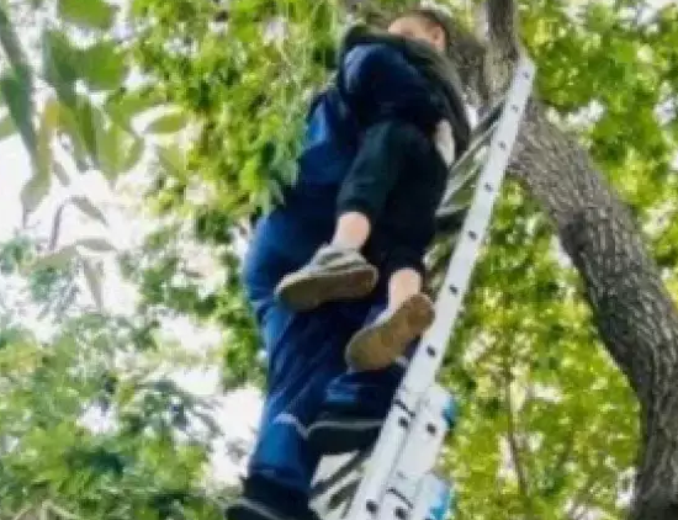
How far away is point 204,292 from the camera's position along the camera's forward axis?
637 centimetres

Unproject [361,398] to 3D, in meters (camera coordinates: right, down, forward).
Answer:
(0.05, 0.31, 3.06)

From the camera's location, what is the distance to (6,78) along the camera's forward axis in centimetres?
133

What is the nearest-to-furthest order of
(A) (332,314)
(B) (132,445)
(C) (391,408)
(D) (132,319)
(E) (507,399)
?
(C) (391,408)
(A) (332,314)
(B) (132,445)
(D) (132,319)
(E) (507,399)

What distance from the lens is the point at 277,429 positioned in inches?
124

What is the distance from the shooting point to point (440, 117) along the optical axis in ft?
12.1

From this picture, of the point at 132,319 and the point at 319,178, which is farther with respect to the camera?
the point at 132,319

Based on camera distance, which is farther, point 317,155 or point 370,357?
point 317,155

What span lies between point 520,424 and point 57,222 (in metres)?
6.48

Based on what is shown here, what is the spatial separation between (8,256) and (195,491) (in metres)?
3.27

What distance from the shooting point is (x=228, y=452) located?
4948 mm

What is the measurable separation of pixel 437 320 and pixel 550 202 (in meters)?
2.27

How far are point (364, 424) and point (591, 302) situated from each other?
7.03 ft

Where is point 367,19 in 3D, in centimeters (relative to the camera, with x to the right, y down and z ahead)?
(12, -98, 564)

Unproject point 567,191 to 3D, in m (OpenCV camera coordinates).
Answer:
(0.86, -0.26, 5.21)

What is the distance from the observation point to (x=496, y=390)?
297 inches

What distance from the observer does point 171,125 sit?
163 cm

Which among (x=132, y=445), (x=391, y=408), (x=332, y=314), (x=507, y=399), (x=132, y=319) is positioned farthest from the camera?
(x=507, y=399)

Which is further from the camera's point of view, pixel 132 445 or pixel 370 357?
pixel 132 445

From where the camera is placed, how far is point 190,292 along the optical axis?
631 centimetres

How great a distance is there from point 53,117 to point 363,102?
2.24 metres

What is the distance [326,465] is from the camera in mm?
3314

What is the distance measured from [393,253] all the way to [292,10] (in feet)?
5.03
